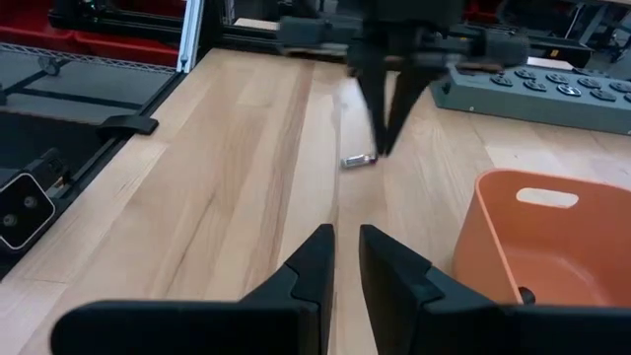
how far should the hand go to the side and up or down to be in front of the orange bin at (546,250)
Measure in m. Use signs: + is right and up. 0.182, -0.094
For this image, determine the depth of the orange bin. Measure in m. 0.265
